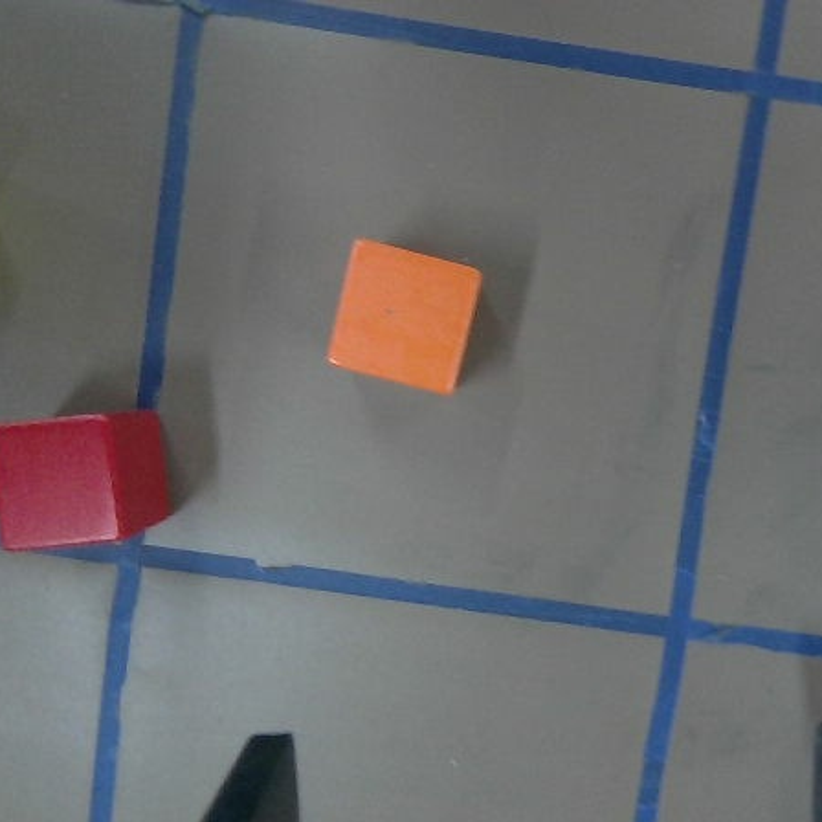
In the wrist view, how should the gripper be shifted to sit in line with the red block, in meters? Roughly is fine. Leave out the unit. Use signs: + is right and down.
-0.17, -0.02
Estimate how much forward motion is left before the fingertips come level with the red block. [meters] Roughly is fine. Leave out the unit.
0.17
